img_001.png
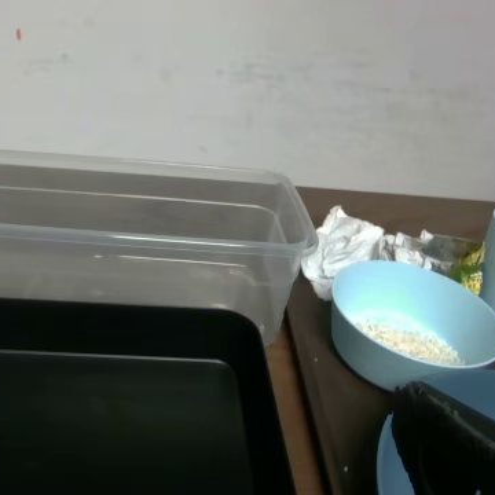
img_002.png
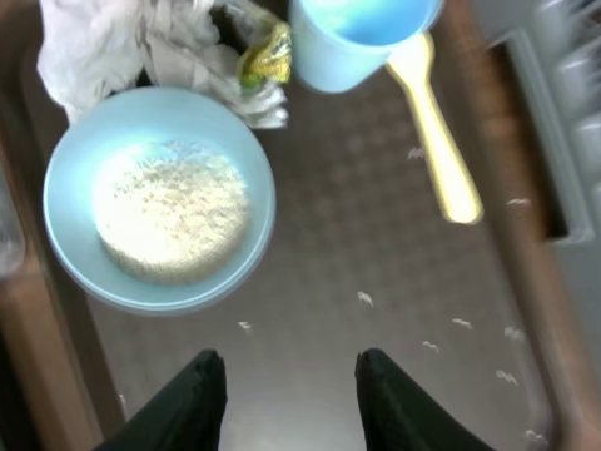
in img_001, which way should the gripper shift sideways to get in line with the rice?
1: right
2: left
1
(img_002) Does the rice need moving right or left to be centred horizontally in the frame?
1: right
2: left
1
